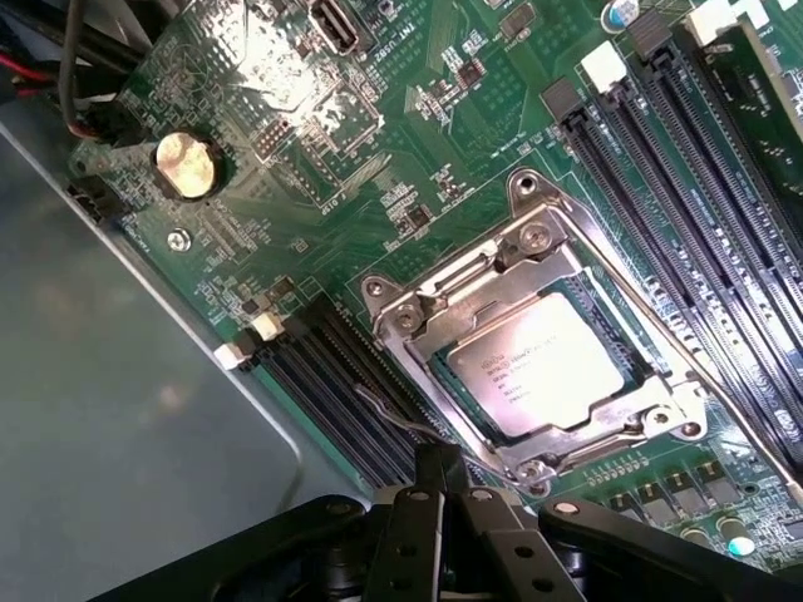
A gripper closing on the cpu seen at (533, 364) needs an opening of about 4 centimetres.
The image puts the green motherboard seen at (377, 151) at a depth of 14 centimetres.
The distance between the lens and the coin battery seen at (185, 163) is 15 centimetres.
